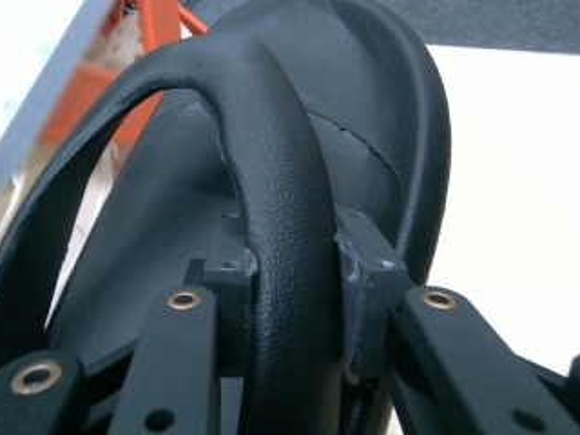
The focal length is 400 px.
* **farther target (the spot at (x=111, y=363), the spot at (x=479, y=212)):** The spot at (x=479, y=212).
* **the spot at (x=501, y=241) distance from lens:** 25.3 centimeters.
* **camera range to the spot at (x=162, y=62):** 9.5 centimeters.
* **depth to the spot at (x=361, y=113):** 13.2 centimeters.
